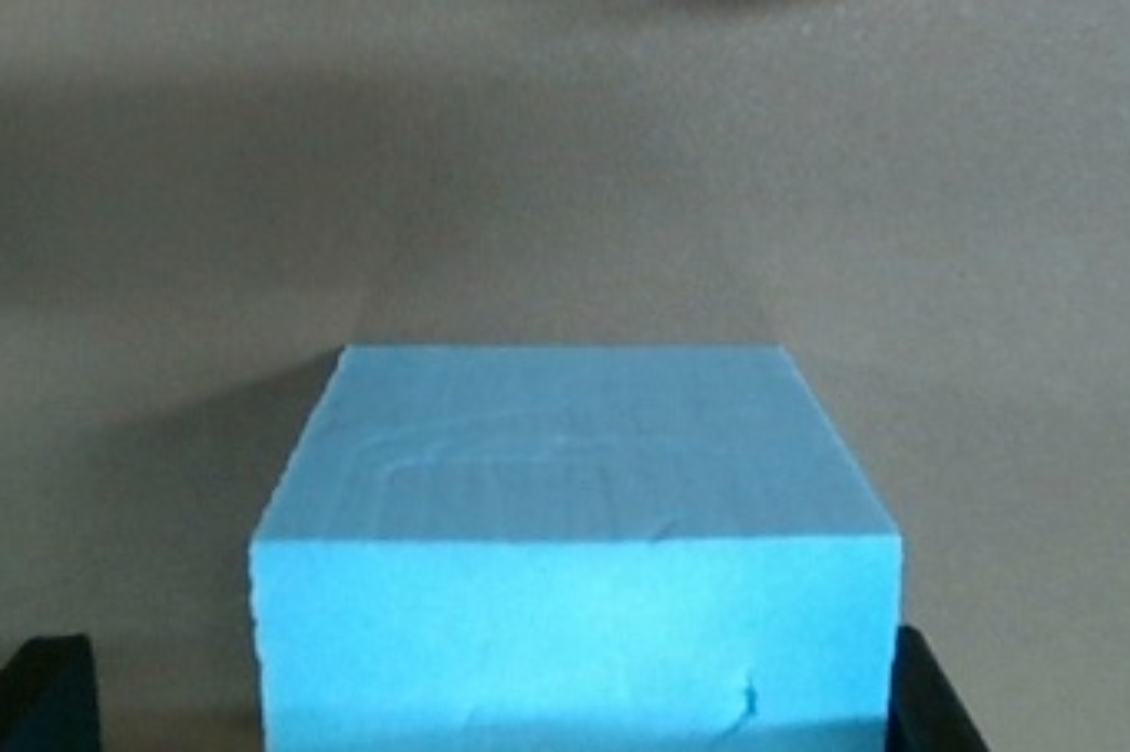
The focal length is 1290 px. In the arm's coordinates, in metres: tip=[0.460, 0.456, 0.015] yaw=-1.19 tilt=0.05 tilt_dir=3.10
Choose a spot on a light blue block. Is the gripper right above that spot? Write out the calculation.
Light blue block: pixel (568, 713)
Going straight down, the gripper lands at: (476, 654)
Offset right in the image ≈ 0.012 m
Offset up in the image ≈ 0.014 m, after correcting for the viewing angle (in raw pixels, the point is below the landing spot)
Image right, in the arm's axes = (cos(yaw), sin(yaw)) = (cos(-1.19), sin(-1.19)) = (0.372, -0.928)
Image up, in the arm's axes = (-sin(yaw), cos(yaw)) = (0.928, 0.372)
Move = offset right × image right + offset up × image up = 0.012 × (0.372, -0.928) + 0.014 × (0.928, 0.372) = (0.017, -0.006) m
Target = tip + move = (0.460, 0.456) + (0.017, -0.006) = (0.477, 0.450) m
Length of the move = √(0.017² + (-0.006)²) = 0.018 m
Lined up (within 0.02 m)? 0.018 < 0.02, so yes
